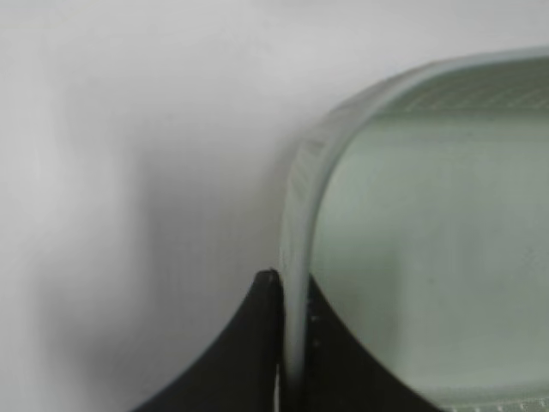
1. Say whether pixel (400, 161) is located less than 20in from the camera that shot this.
Yes
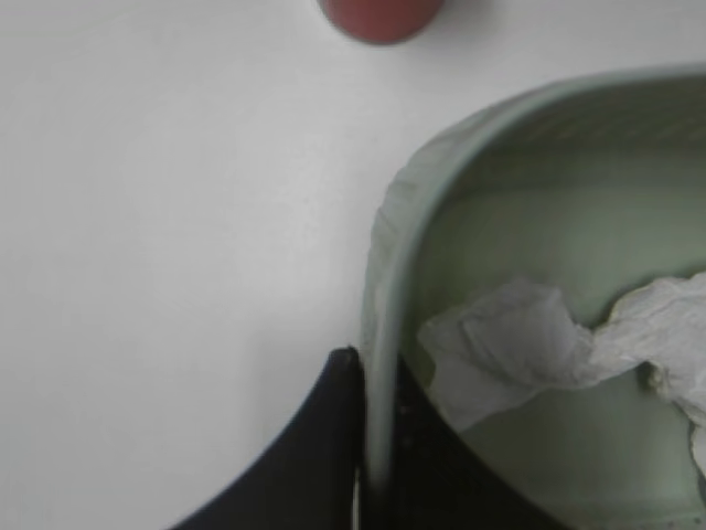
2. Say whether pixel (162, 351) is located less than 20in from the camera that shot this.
Yes
